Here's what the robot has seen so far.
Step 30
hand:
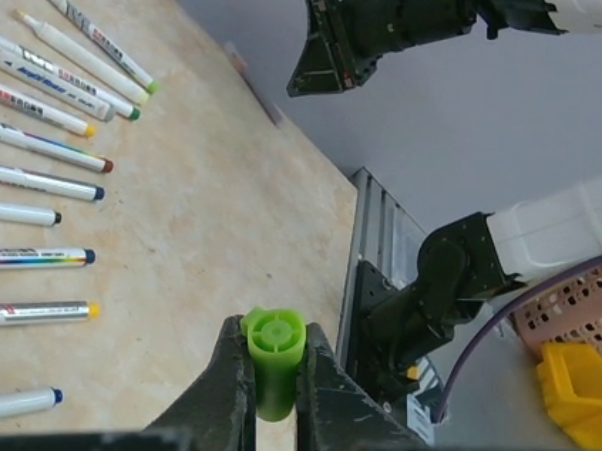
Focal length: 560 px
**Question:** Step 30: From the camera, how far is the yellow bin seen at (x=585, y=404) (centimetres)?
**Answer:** About 72.9 cm.

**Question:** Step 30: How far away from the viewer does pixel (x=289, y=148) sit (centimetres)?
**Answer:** About 64.7 cm.

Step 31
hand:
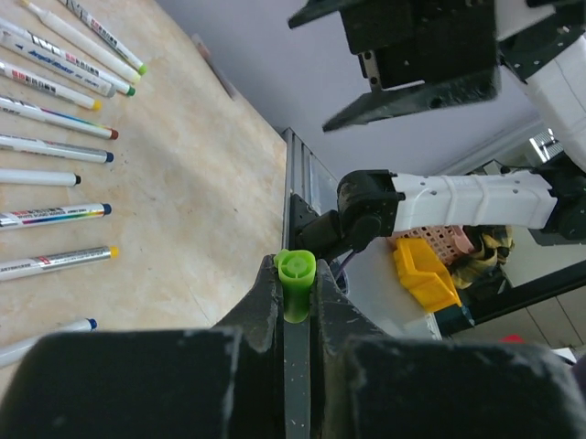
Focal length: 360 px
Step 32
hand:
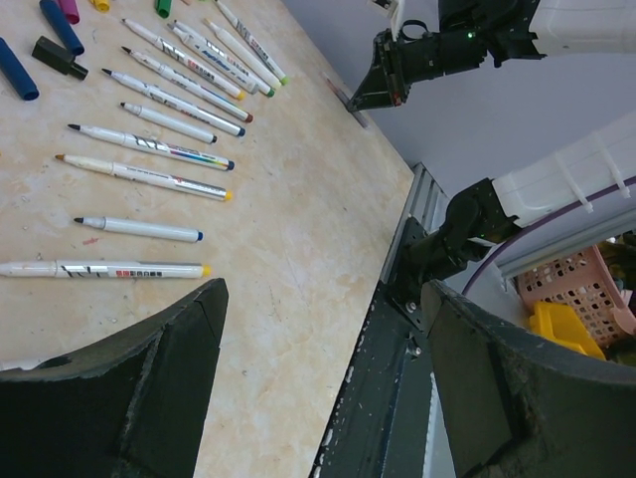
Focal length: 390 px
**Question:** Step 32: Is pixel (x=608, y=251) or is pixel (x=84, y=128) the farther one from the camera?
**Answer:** Pixel (x=608, y=251).

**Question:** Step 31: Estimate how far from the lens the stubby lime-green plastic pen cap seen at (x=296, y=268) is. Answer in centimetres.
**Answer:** About 11.8 cm.

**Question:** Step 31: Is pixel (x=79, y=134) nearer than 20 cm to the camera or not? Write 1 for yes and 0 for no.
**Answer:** 0

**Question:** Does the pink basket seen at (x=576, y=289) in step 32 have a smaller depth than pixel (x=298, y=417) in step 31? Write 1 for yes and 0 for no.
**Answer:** 0

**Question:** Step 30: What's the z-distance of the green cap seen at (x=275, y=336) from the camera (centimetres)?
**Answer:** About 12.3 cm.

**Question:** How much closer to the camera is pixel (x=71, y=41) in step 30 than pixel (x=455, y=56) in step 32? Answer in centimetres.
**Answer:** 10.1 cm.

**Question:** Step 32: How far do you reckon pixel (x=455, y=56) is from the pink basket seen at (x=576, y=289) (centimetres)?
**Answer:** About 54.2 cm.

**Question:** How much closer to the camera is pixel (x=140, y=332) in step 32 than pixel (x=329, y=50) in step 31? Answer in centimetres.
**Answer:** 55.3 cm.

